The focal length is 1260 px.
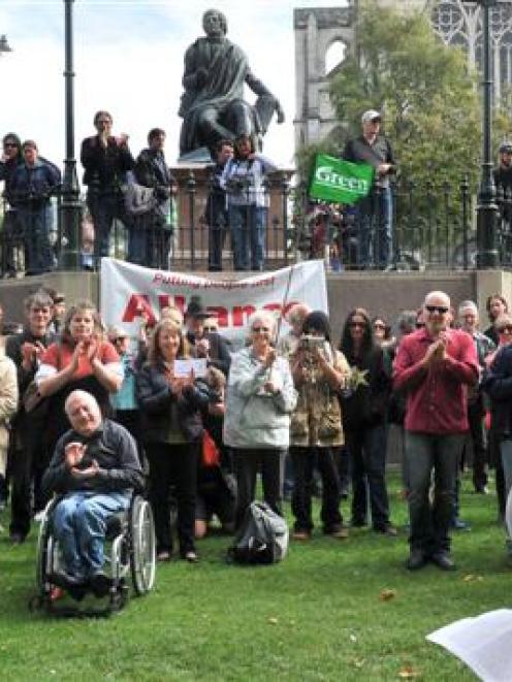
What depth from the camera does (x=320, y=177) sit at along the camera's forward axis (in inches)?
538

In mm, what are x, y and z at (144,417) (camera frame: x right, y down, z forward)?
(-810, 552, 9109)

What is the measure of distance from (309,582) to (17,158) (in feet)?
26.7

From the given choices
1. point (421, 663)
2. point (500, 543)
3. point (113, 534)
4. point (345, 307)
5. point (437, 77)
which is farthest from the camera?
point (437, 77)

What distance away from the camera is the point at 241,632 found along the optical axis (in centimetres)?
702

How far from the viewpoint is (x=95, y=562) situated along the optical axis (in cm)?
749

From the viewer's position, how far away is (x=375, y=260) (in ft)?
48.5

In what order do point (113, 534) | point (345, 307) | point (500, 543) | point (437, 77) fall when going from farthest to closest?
point (437, 77) → point (345, 307) → point (500, 543) → point (113, 534)

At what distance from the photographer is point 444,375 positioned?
8789mm

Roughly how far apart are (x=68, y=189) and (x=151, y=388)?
556 cm

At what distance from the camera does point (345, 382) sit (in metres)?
9.98

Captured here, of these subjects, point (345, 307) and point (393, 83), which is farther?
point (393, 83)

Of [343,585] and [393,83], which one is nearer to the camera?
[343,585]

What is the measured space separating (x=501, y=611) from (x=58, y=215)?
1158 cm

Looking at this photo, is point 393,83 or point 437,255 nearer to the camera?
point 437,255

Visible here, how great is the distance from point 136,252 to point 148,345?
16.6 feet

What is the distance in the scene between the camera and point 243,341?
43.5ft

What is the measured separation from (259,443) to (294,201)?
7451mm

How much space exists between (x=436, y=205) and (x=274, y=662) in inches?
486

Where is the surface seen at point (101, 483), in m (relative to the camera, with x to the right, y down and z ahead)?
(-0.97, 0.89, 7.90)

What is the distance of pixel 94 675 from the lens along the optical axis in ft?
20.6

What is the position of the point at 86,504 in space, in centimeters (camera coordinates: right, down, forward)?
(-103, 99, 763)

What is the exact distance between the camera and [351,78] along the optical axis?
161 ft
